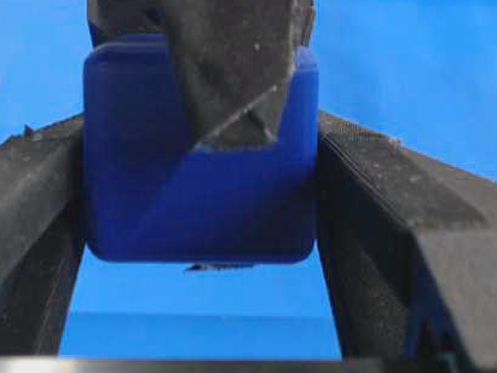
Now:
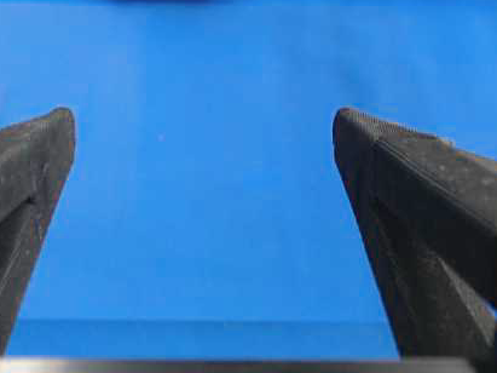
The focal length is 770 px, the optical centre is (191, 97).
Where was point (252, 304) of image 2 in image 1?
[248, 298]
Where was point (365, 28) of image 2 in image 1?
[368, 19]
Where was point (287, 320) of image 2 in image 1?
[284, 315]
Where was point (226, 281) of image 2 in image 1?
[223, 275]
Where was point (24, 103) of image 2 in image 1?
[21, 90]
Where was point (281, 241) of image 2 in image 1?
hidden
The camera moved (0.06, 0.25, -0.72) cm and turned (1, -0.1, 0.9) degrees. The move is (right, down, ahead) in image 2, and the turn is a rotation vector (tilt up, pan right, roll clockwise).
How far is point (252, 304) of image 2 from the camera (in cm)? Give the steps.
Match in image 1: (248, 298)
Lens distortion: small
With the camera's turn undone = (248, 298) rotated by (-1, 0.1, -0.9) degrees = (253, 312)
Shift in y = 312 - 304 = 8 px, too small to triangulate
Depth by eye: about 41.3 cm
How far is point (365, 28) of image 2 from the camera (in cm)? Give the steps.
Match in image 1: (368, 19)
Lens distortion: small
With the camera's turn undone = (368, 19) rotated by (-1, 0.1, -0.9) degrees = (368, 30)
Shift in x = 368 - 365 = 3 px, too small to triangulate
Depth by eye: about 57.5 cm
